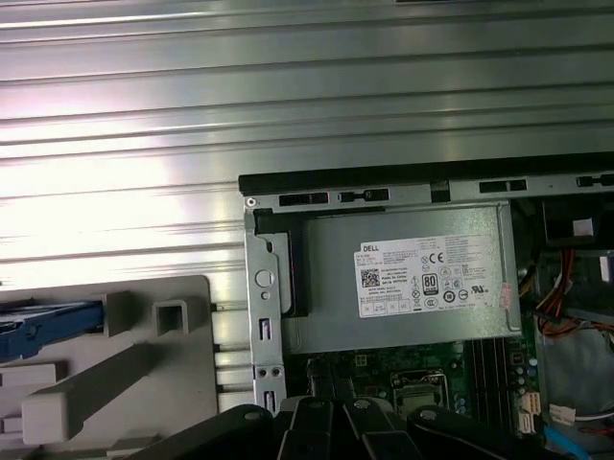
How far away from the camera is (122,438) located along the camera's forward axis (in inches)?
14.05

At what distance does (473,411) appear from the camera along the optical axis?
0.349 m

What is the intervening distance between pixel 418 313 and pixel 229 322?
21.2cm

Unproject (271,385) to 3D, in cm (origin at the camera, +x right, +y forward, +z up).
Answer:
(-1.9, 19.8, -7.9)

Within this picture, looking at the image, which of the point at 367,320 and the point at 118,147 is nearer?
the point at 367,320

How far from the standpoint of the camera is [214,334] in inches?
14.55

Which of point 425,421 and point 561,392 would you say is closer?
point 425,421

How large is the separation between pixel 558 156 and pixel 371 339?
148 mm

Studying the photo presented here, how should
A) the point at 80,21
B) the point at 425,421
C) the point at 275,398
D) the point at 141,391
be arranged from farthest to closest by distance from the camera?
1. the point at 80,21
2. the point at 141,391
3. the point at 275,398
4. the point at 425,421

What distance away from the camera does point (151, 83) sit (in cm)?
38.2

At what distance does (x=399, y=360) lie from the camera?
1.159ft

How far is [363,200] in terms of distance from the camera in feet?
0.686

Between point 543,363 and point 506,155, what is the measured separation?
0.681 ft

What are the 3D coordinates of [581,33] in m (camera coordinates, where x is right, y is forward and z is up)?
(0.284, 0.388, 0.208)

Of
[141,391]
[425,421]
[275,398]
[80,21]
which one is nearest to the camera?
[425,421]

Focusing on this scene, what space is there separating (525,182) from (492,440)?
15.9cm

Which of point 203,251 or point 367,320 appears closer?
point 367,320

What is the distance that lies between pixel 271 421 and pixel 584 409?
39.4cm

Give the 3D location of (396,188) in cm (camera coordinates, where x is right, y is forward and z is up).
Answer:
(5.0, 20.9, 2.6)

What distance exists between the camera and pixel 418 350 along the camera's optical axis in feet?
1.163

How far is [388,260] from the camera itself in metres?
0.217

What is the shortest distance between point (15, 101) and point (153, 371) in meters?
0.306

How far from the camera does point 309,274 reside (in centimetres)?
21.5
